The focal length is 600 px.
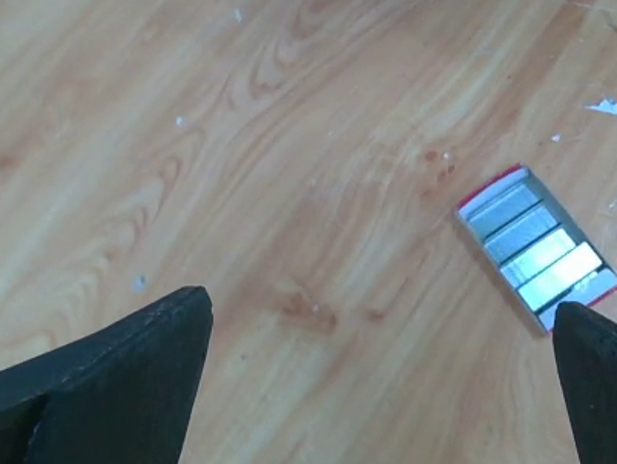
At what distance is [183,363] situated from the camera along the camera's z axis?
5.34 inches

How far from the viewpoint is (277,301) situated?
0.27m

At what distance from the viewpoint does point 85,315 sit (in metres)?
0.29

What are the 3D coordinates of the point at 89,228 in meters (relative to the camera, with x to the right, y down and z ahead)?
(-0.105, -0.002, 0.305)

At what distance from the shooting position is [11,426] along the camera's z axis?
0.08 m

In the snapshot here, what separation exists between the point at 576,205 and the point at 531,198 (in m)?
0.02

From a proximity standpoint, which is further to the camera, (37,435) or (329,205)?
(329,205)

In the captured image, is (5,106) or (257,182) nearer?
(257,182)

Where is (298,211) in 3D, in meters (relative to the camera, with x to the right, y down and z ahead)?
(-0.004, -0.010, 0.284)

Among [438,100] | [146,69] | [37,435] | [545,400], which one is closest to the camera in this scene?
[37,435]

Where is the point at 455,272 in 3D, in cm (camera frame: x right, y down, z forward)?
(6.5, 1.8, 25.9)

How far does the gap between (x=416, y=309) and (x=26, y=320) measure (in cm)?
18.4

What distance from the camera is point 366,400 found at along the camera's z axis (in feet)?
0.83

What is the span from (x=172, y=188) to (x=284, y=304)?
0.08 metres

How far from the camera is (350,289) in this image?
0.879 feet

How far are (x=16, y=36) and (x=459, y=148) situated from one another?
0.25m

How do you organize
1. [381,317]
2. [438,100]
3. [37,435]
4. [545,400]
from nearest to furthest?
[37,435] → [545,400] → [381,317] → [438,100]

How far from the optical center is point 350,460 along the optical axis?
9.77 inches

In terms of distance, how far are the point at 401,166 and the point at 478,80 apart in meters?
0.06

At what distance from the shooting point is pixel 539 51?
0.28 m

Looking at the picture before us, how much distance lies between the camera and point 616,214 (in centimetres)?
25.0

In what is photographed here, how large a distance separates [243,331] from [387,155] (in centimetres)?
10.4

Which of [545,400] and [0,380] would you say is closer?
[0,380]
